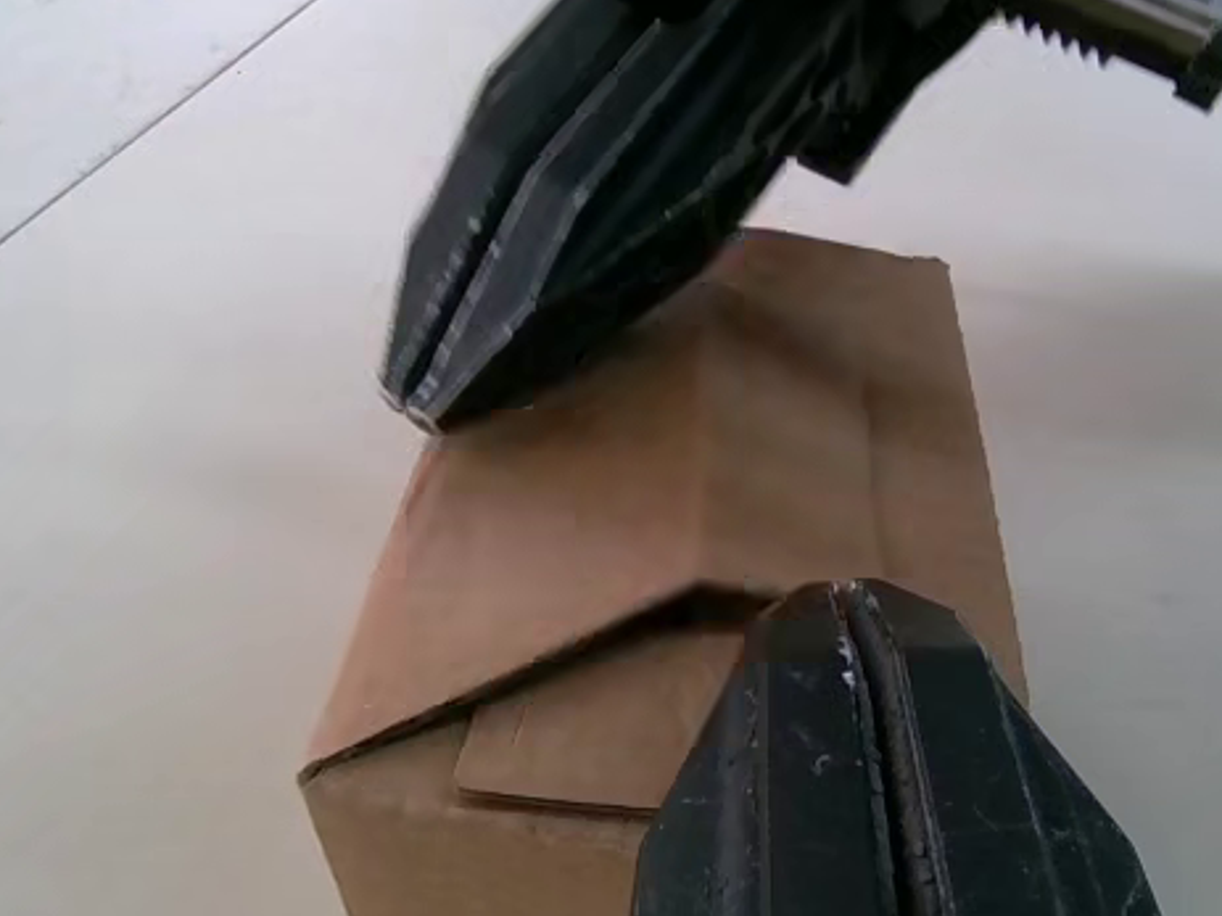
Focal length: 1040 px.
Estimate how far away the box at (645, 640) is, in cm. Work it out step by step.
Physical size ≈ 10.3 cm
Endpoints: (346, 906), (964, 358)
Size in the image = √((964 − 346)² + (906 − 358)²) = 826 px
Distance = focal length × physical size / size in the image = 1040 × 10.3 / 826 = 13.0 cm
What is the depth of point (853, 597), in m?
0.085
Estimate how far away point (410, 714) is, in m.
0.094
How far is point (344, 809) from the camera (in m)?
0.093
